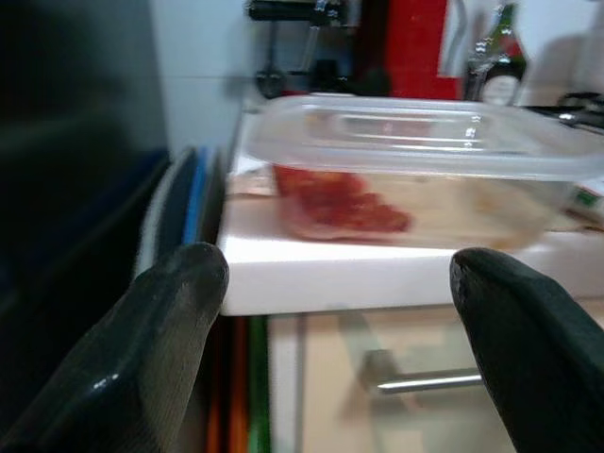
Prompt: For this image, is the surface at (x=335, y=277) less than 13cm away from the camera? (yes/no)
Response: no

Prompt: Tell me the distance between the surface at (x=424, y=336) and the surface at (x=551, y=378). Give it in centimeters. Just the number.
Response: 20.1

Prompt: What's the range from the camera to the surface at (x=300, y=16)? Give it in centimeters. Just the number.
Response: 54.8

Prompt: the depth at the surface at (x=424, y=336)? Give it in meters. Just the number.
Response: 0.254

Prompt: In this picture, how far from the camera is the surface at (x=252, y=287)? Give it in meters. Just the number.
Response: 0.207

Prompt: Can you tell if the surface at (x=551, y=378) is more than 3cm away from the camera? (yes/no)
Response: yes

